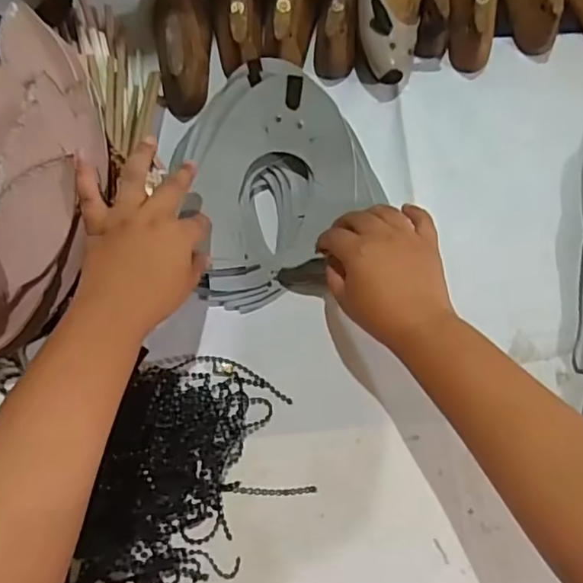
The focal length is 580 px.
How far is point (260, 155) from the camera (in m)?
0.447
